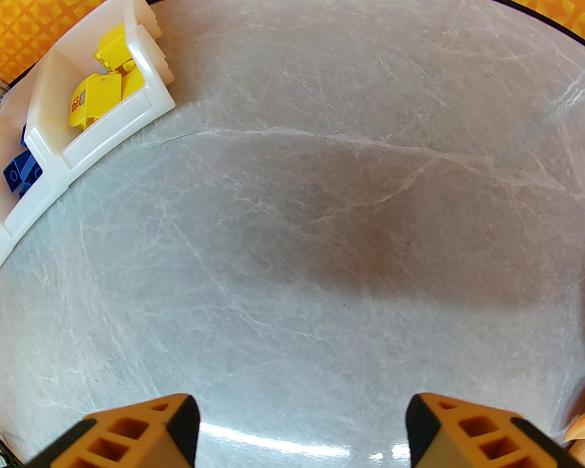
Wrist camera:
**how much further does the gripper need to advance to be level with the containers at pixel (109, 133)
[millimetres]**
151 mm

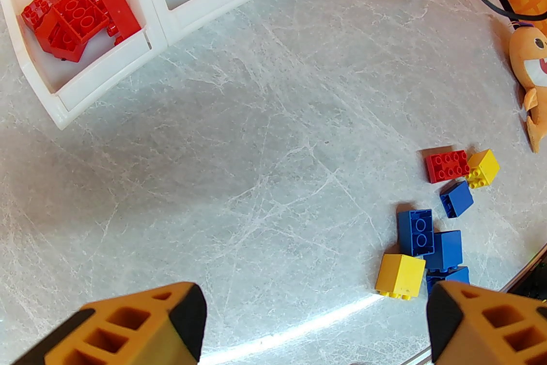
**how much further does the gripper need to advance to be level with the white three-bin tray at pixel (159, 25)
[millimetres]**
199 mm

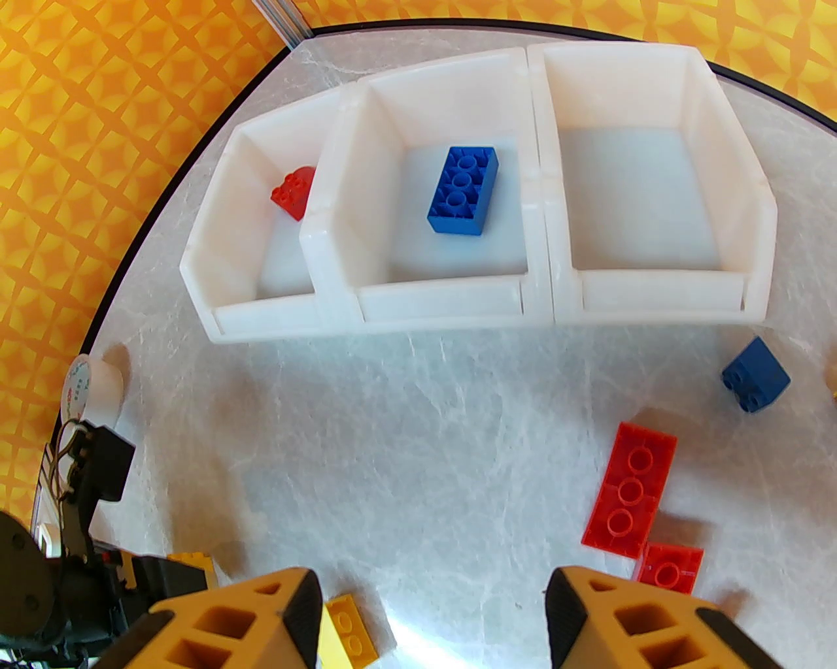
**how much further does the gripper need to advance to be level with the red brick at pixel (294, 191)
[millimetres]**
301 mm

